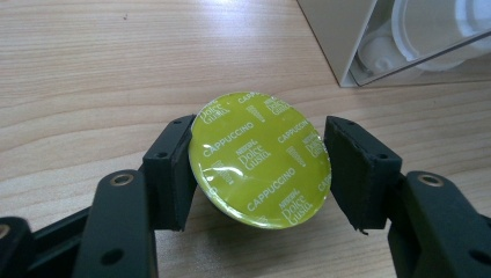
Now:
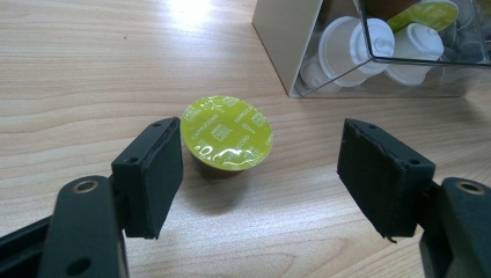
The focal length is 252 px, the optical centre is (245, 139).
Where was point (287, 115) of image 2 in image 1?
[338, 114]
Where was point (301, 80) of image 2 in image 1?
[358, 62]
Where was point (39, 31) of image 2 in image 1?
[23, 18]
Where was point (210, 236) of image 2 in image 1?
out of view
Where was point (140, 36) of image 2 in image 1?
[144, 15]
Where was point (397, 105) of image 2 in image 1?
out of view
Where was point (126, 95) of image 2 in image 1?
[119, 96]
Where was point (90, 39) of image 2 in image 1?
[82, 24]
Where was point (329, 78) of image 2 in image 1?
[408, 60]
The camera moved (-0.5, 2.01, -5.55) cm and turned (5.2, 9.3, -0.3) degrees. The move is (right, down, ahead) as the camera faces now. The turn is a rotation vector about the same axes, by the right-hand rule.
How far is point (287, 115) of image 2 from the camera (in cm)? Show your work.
In image 1: (338, 114)
Lens distortion: small
Corrected for the turn = (338, 114) rotated by (-5.2, -9.3, 0.3) degrees = (294, 138)
Parallax in y = 138 - 115 = 23 px
Pixels from centre = 138 - 139 = -1 px
Depth = (focal length * move down - pixels from centre * move ahead) / parallax = (252 * 2.01 - (-1) * (-5.55)) / 23 = (506.52 - 5.55) / 23 = 500.97 / 23 = 21.8 cm
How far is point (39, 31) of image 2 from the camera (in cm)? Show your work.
In image 1: (23, 18)
Lens distortion: small
Corrected for the turn = (23, 18) rotated by (-5.2, -9.3, 0.3) degrees = (-49, 25)
Parallax in x = -49 - 39 = -88 px
Pixels from centre = -49 - 245 = -294 px
Depth = (focal length * move right - pixels from centre * move ahead) / parallax = (252 * (-0.5) - (-294) * (-5.55)) / (-88) = (-126 - 1631.7) / (-88) = -1757.7 / (-88) = 20.0 cm
